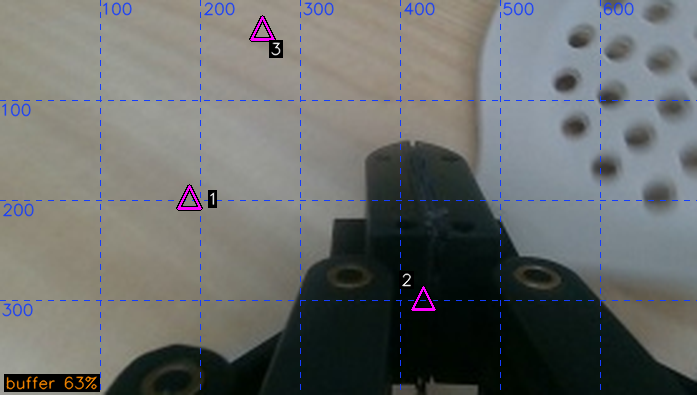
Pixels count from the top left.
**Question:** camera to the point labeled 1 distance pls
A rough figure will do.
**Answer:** 0.13 m

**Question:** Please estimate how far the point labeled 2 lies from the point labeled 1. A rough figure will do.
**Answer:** 0.07 m

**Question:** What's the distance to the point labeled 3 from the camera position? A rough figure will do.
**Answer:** 0.15 m

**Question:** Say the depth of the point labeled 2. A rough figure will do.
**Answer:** 0.08 m

